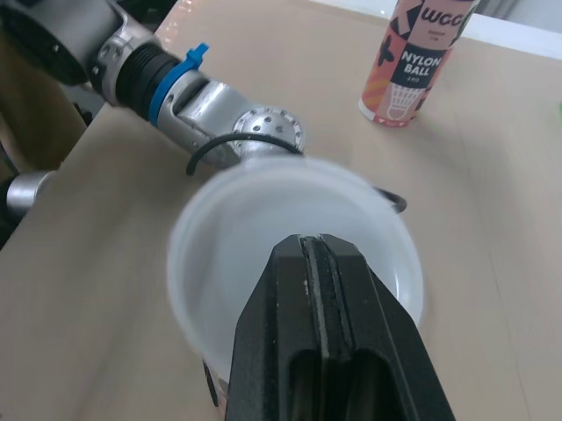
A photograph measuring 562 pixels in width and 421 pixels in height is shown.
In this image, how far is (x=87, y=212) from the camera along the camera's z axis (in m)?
0.271

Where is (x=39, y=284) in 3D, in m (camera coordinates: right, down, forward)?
(-0.168, 0.050, 0.233)

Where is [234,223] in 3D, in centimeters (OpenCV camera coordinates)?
(-1.5, 0.4, 10.5)

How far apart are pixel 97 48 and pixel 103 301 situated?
189mm

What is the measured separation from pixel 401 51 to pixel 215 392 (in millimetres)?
327

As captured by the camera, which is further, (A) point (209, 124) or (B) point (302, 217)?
(A) point (209, 124)

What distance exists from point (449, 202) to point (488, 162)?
92mm

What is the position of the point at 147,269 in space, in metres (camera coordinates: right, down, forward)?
(-0.099, 0.043, 0.251)

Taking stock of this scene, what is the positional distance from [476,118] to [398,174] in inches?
6.59

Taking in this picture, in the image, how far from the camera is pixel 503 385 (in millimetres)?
242

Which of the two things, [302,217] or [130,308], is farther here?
[130,308]

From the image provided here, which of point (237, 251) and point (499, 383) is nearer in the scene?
point (237, 251)

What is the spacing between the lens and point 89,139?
314 mm

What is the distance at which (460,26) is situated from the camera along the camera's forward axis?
0.302m

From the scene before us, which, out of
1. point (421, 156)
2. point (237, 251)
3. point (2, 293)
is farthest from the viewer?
point (421, 156)

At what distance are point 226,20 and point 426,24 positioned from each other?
0.285m

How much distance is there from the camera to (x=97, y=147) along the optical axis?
31.0 centimetres

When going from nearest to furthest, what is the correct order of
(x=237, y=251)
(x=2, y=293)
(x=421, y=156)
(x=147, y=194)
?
(x=237, y=251)
(x=2, y=293)
(x=147, y=194)
(x=421, y=156)

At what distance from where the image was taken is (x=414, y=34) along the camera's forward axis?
30.6 cm

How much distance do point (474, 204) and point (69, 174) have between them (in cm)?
37.9

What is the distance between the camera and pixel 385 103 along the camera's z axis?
1.204 feet

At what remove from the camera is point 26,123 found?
2.620 feet

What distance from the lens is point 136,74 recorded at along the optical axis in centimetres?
26.2
